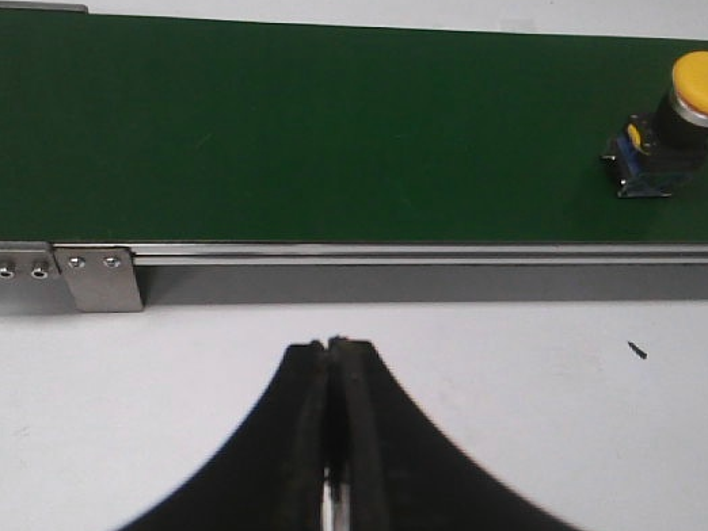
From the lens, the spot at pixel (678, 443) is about 376 millimeters away.
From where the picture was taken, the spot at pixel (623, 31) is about 535 millimeters away.
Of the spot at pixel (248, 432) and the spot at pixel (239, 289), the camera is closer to the spot at pixel (248, 432).
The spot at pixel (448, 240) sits 330 millimeters from the camera.
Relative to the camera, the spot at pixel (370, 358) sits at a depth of 111 millimeters.
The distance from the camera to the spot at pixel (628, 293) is 416 millimeters.
